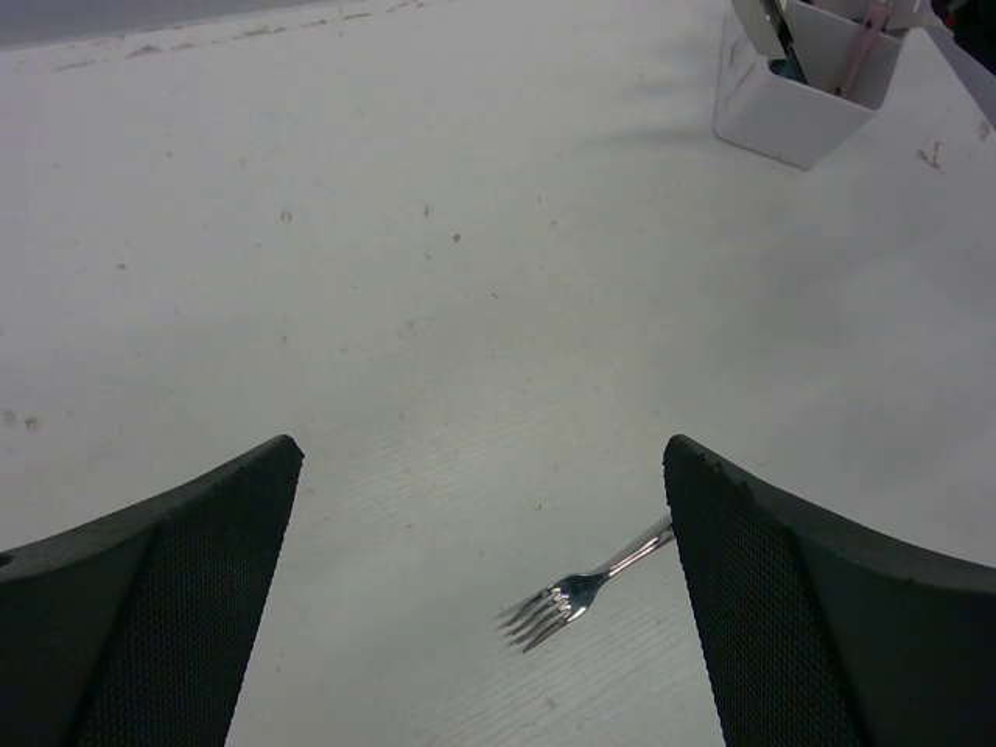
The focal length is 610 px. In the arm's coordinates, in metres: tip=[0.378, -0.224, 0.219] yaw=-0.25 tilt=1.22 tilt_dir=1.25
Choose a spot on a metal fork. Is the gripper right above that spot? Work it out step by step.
Metal fork: at (545, 613)
Going straight down, the gripper lands at: (414, 555)
Gap right in the picture ≈ 0.076 m
Gap up in the picture ≈ -0.030 m
Picture right, in the arm's axes = (cos(yaw), sin(yaw)) = (cos(-0.25), sin(-0.25)) = (0.969, -0.247)
Picture up, in the arm's axes = (-sin(yaw), cos(yaw)) = (0.247, 0.969)
Move = gap right × picture right + gap up × picture up = 0.076 × (0.969, -0.247) + (-0.030) × (0.247, 0.969) = (0.066, -0.048) m
New position = tip + move = (0.378, -0.224) + (0.066, -0.048) = (0.444, -0.272) m
Length of the move = √(0.066² + (-0.048)²) = 0.082 m
Lined up (within 0.02 m)? 0.082 ≥ 0.02, so no
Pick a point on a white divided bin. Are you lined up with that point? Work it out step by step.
White divided bin: at (786, 120)
Going straight down, the gripper lands at: (414, 555)
Gap right in the picture ≈ 0.256 m
Gap up in the picture ≈ 0.313 m
Picture right, in the arm's axes = (cos(yaw), sin(yaw)) = (cos(-0.25), sin(-0.25)) = (0.969, -0.247)
Picture up, in the arm's axes = (-sin(yaw), cos(yaw)) = (0.247, 0.969)
Move = gap right × picture right + gap up × picture up = 0.256 × (0.969, -0.247) + 0.313 × (0.247, 0.969) = (0.325, 0.240) m
New position = tip + move = (0.378, -0.224) + (0.325, 0.240) = (0.703, 0.016) m
Length of the move = √(0.325² + 0.240²) = 0.404 m
Lined up (within 0.02 m)? 0.404 ≥ 0.02, so no
